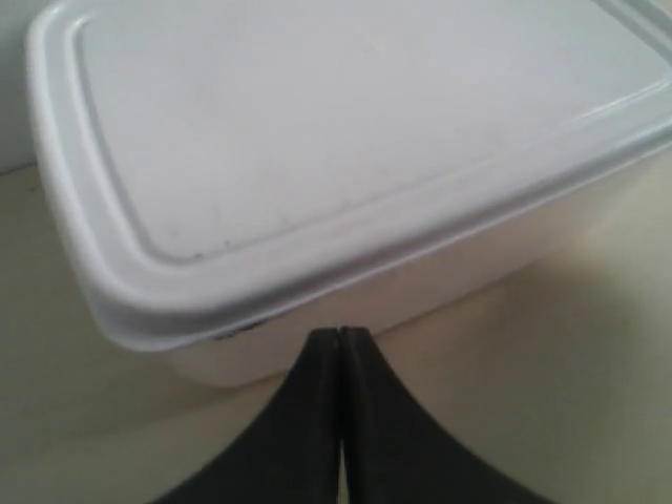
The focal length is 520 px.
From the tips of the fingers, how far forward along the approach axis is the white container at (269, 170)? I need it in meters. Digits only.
0.024
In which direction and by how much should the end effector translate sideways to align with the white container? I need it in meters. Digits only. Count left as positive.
0.018
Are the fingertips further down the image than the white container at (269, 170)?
yes
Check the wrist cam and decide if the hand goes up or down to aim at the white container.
up
